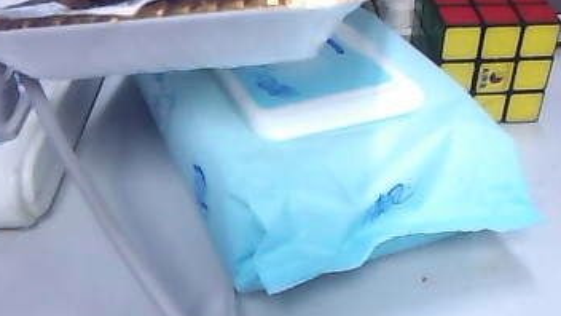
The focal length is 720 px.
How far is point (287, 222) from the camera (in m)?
0.236
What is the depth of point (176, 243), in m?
0.284
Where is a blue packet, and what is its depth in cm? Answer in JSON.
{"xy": [343, 165], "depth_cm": 25.0}
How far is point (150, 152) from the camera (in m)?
0.327
